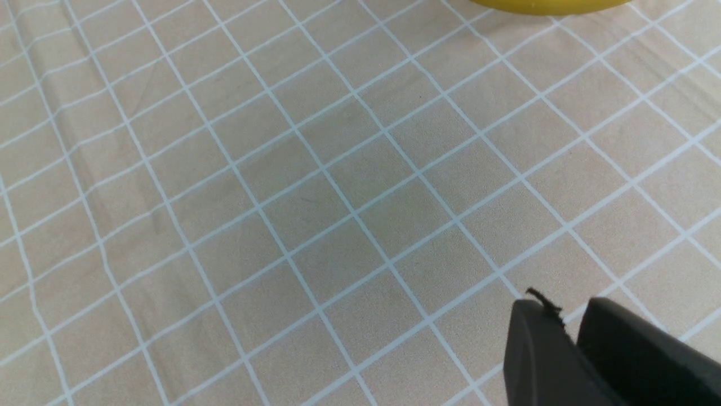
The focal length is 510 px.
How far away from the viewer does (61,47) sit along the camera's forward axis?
40.5cm

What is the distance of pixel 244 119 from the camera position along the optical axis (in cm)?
35.1

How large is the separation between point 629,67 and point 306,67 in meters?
0.215

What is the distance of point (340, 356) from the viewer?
273 millimetres

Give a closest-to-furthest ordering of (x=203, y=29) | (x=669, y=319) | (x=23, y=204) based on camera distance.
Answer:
(x=669, y=319) < (x=23, y=204) < (x=203, y=29)

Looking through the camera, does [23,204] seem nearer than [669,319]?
No

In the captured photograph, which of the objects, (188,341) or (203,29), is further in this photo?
(203,29)

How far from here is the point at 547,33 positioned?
1.145 ft

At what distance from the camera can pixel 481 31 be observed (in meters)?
0.357

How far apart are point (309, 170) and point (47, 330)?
0.596ft

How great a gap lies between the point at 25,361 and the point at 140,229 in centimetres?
9.7

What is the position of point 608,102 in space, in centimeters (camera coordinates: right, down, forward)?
(15.3, -6.6, 31.9)

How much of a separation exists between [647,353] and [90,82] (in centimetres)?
40.7

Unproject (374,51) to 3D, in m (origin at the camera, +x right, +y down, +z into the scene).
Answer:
(0.008, -0.112, 0.362)

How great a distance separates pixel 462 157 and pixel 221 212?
0.509ft

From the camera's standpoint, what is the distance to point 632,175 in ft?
0.974

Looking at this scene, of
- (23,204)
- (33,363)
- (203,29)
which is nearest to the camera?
(33,363)

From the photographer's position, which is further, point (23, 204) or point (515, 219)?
point (23, 204)

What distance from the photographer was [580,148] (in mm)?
308

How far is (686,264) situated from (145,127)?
34.7 centimetres

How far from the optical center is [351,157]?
1.071 ft

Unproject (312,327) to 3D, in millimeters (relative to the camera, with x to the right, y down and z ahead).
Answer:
(-29, 66, 282)

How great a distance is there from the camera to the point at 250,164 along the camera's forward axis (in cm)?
33.4
